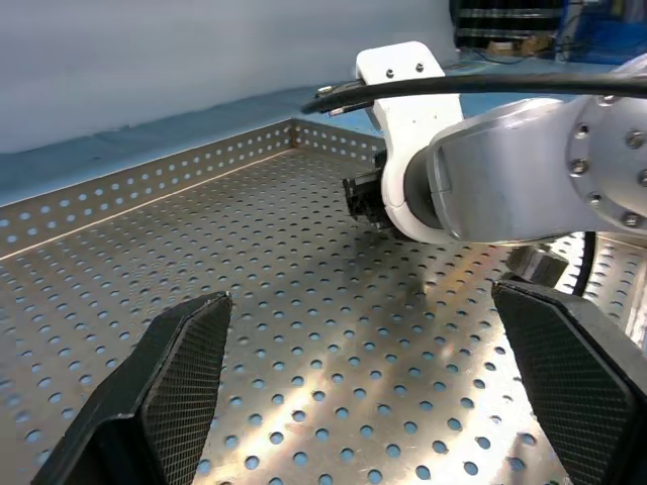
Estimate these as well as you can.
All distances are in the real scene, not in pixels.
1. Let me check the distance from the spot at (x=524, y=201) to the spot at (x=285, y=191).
283 mm
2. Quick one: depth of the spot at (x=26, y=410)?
202 mm
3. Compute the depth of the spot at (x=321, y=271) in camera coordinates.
299 mm
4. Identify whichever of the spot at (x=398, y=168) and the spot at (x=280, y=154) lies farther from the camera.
the spot at (x=280, y=154)
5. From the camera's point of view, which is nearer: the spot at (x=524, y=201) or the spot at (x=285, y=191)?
the spot at (x=524, y=201)
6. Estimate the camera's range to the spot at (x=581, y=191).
150 mm
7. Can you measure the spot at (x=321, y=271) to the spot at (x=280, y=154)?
248 mm
